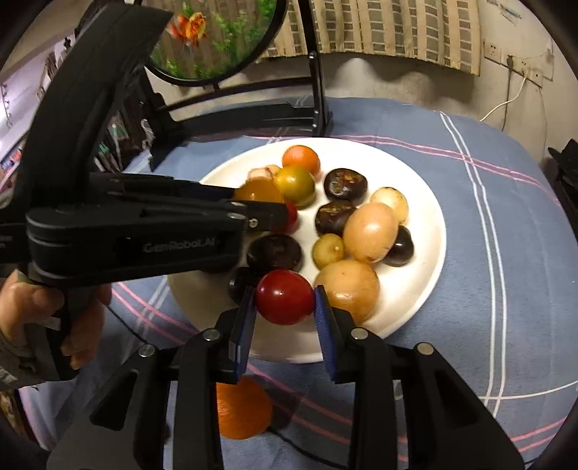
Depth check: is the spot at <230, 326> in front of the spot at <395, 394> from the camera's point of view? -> yes
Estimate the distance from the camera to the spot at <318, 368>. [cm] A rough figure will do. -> 13 cm
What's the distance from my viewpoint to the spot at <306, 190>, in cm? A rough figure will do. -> 21 cm
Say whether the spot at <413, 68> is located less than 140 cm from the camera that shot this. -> yes
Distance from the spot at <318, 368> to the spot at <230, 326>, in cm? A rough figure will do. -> 8 cm
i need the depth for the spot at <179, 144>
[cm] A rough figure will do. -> 43 cm
